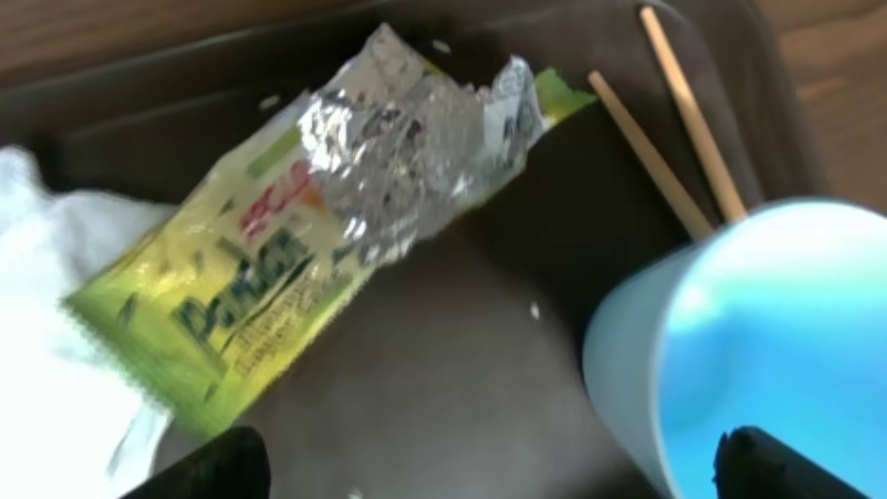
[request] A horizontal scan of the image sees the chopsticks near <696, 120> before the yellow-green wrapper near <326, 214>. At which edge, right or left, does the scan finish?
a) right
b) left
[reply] b) left
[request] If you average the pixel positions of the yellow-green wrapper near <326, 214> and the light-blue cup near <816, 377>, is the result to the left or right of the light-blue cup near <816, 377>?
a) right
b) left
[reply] b) left
